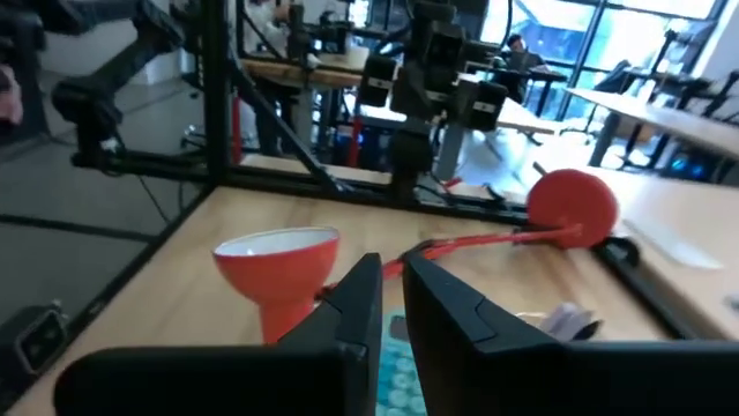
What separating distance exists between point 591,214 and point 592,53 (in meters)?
5.01

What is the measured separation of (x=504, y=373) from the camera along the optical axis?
0.168 feet

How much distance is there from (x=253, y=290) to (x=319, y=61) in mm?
2414

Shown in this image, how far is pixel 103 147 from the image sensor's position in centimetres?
71.7

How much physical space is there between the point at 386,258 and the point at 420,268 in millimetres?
504

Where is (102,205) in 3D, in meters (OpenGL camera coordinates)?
(-1.339, 0.017, -1.870)

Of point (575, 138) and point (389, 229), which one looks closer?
point (389, 229)

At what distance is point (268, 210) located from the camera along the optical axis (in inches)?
26.41

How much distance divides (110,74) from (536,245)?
0.83 m

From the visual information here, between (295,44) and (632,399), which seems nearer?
(632,399)

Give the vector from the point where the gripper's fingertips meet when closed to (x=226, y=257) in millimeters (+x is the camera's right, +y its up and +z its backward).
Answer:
(-134, -23, -216)

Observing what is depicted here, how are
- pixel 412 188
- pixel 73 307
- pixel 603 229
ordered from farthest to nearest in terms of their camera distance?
pixel 412 188 > pixel 603 229 > pixel 73 307

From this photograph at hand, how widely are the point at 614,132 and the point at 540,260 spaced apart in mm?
3640

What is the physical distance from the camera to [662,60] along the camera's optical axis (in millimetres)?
4214

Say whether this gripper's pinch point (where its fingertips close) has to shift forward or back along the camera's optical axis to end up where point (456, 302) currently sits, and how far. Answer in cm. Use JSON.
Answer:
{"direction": "back", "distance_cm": 3.4}

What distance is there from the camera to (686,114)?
329.9 cm

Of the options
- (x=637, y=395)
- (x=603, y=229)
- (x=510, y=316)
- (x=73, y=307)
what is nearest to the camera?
(x=637, y=395)

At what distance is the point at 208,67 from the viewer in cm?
66.6

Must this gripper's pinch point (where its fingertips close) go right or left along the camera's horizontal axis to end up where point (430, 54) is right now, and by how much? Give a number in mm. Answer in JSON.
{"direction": "right", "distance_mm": 67}

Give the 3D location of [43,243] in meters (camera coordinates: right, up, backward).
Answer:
(-1.345, -0.143, -1.537)

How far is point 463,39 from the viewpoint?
0.47 metres

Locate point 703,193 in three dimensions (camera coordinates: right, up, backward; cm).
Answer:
(104.7, 4.7, -116.9)

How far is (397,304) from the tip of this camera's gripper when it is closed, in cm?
40.5

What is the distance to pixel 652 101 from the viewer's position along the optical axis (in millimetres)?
4014

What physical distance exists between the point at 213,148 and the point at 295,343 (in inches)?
28.73

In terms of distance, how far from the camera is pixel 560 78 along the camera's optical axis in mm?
4614
